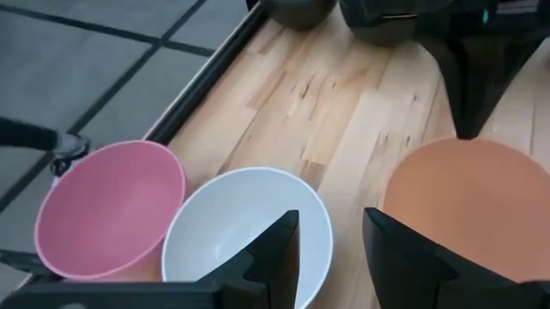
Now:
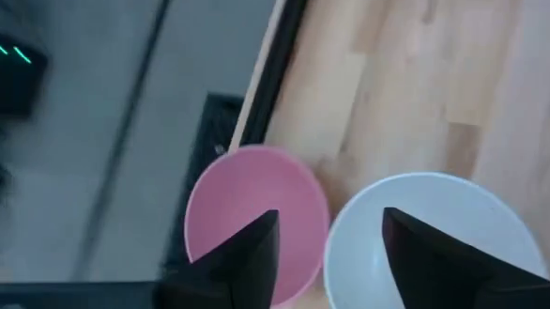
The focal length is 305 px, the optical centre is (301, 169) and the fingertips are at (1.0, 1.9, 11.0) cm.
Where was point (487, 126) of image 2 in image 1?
[329, 166]
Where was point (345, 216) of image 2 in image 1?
[198, 194]
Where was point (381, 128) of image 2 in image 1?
[256, 158]
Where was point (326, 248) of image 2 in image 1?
[172, 221]
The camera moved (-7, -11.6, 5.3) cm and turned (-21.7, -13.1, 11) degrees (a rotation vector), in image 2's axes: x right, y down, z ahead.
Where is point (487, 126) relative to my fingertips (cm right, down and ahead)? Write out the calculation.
In image 1: (329, 166)
Lens distortion: small
Without the rotation = (329, 166) rotated by (21.7, 13.1, -11) degrees = (395, 27)
Parallax in y = 27 − 126 = -99 px
Pixels from centre = 27 − 169 = -142 px
Depth = (focal length × move down − pixels from centre × move ahead) / parallax = (305 × (-11.6) − (-142) × 5.3) / (-99) = (-3538 − (-752.6)) / (-99) = -2785.4 / (-99) = 28.1 cm
Right of the camera ≈ 17.3 cm
Down from the camera ≈ -4.0 cm
From the fingertips = (right, down, depth) − fingertips = (17.3, -4.0, 28.1) − (1.0, 1.9, 11.0) = (16.3, -5.9, 17.1) cm
Between the fingers? no
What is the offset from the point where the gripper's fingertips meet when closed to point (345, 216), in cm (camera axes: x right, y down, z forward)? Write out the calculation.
In image 1: (198, 194)
Lens distortion: small
Without the rotation = (198, 194) rotated by (21.7, 13.1, -11) degrees = (265, 90)
Parallax in y = 90 − 216 = -126 px
Pixels from centre = 90 − 169 = -79 px
Depth = (focal length × move down − pixels from centre × move ahead) / parallax = (305 × (-11.6) − (-79) × 5.3) / (-126) = (-3538 − (-418.7)) / (-126) = -3119.3 / (-126) = 24.8 cm
Right of the camera = (x − centre x) × depth / focal length = (345 − 301) × 24.8 / 305 = 3.6 cm
Down from the camera = (y − centre y) × depth / focal length = (216 − 169) × 24.8 / 305 = 3.8 cm
From the fingertips = (right, down, depth) − fingertips = (3.6, 3.8, 24.8) − (1.0, 1.9, 11.0) = (2.6, 1.9, 13.8) cm
Between the fingers? no
